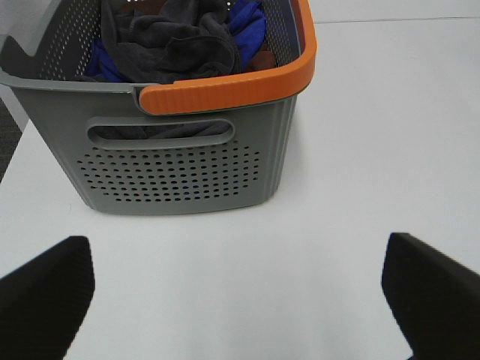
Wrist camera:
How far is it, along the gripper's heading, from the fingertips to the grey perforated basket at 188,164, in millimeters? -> ~221 mm.
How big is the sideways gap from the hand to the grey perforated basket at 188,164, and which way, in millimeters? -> 43 mm to the left.
